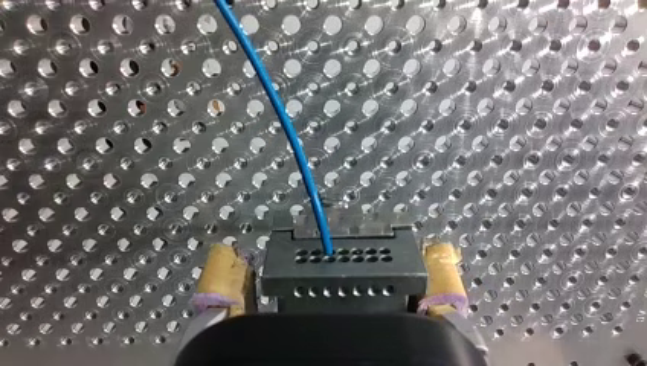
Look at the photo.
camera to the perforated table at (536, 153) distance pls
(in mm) It's about 250 mm away.
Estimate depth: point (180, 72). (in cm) It's roughly 22.6 cm from the lens.
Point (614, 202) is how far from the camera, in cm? About 26.3 cm.
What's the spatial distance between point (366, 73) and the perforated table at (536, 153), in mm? Best guess: 103 mm.
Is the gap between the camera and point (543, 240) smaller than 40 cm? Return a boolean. true
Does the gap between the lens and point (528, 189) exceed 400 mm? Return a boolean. false
